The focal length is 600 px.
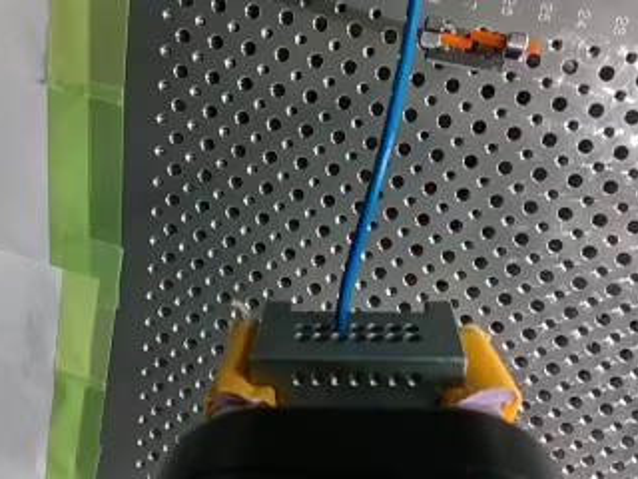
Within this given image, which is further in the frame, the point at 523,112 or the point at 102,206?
the point at 102,206

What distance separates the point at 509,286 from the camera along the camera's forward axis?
36.7 cm

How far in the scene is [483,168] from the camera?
1.149 feet

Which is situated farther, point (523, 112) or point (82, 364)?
point (82, 364)

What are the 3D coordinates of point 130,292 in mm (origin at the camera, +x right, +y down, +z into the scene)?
(-129, 36, 418)

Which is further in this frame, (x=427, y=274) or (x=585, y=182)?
(x=427, y=274)

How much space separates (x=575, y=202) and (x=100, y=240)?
0.996 ft

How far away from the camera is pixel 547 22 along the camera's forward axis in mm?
322

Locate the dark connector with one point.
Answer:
[357,348]

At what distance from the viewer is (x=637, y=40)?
1.038 feet

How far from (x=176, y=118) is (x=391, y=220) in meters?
0.146

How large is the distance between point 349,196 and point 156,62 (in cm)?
14.0

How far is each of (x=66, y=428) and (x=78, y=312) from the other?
99 millimetres

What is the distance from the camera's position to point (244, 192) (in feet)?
1.253

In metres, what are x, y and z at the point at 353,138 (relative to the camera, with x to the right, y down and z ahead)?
(0.021, -0.060, 0.360)

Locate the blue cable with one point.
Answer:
(377,170)

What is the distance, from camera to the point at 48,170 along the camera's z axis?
0.403m

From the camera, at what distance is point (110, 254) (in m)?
0.413

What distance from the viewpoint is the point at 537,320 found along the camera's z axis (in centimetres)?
37.0
